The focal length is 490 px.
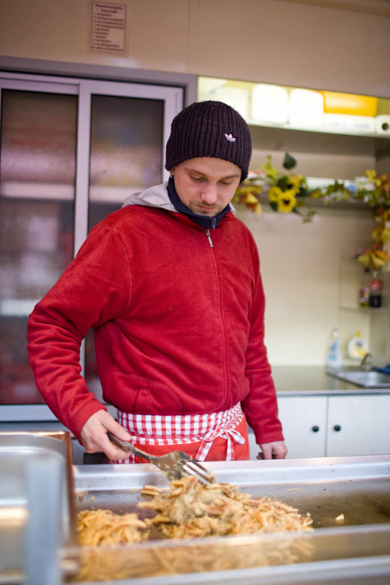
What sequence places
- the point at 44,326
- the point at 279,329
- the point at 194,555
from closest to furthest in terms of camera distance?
the point at 194,555 < the point at 44,326 < the point at 279,329

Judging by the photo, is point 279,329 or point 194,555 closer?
point 194,555

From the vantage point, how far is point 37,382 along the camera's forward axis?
44.8 inches

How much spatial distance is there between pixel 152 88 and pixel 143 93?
5cm

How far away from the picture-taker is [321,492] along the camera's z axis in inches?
40.4

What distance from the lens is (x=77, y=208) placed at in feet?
7.72

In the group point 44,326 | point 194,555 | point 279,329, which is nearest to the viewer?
point 194,555

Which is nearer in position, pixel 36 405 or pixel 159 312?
pixel 159 312

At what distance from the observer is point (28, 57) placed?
7.39 feet

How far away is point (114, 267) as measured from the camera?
1.28 m

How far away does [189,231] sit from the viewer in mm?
1417

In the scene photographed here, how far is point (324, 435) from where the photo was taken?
103 inches

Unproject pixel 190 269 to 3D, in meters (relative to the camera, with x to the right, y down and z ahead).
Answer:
(-0.01, -0.06, 1.37)

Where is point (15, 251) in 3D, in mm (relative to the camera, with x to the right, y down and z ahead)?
(-863, -199, 2363)

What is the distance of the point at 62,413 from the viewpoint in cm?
109

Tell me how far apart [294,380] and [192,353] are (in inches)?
62.5

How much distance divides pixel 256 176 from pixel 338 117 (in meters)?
0.61

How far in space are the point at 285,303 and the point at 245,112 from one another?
1227 mm

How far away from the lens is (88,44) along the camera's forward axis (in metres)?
2.31

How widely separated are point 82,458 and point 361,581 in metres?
1.97

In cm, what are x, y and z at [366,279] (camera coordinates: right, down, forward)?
(115, -9, 329)

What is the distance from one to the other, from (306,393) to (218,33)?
1879mm
